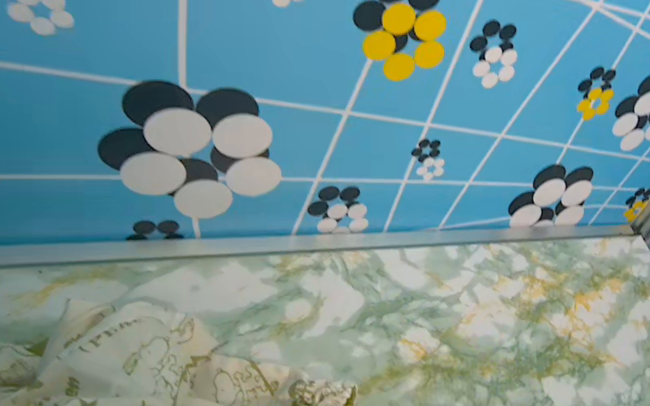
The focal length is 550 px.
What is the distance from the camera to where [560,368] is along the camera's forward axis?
0.653 meters

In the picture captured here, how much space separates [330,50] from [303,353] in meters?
0.292

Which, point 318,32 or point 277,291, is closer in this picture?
point 318,32

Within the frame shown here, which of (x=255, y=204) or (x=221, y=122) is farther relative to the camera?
(x=255, y=204)

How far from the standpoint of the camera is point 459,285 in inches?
27.74

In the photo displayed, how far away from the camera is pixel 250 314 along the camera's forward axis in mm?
628

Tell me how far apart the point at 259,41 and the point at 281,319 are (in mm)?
270

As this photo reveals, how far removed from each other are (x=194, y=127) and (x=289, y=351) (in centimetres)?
23.1

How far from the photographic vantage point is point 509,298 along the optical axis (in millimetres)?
708

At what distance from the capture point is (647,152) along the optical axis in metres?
0.754

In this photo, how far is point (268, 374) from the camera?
1.905ft

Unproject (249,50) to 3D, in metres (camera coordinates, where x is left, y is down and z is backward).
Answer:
(0.061, -0.131, -0.544)

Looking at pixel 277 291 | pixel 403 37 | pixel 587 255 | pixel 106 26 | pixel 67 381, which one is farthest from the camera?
pixel 587 255

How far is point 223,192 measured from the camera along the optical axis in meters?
0.667

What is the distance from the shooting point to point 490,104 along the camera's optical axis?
634 millimetres

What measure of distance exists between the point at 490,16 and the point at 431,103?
4.60 inches

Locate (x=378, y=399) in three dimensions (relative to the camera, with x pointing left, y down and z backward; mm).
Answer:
(-60, 193, -592)

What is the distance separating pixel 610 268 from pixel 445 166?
333 millimetres

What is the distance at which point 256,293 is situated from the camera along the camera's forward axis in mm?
646

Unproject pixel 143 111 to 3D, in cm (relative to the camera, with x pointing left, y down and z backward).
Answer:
(15.3, -8.0, -57.7)

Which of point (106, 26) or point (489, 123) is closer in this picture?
point (106, 26)

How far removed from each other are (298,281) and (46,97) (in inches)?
11.01

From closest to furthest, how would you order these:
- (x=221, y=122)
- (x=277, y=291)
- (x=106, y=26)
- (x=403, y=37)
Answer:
(x=106, y=26) → (x=403, y=37) → (x=221, y=122) → (x=277, y=291)
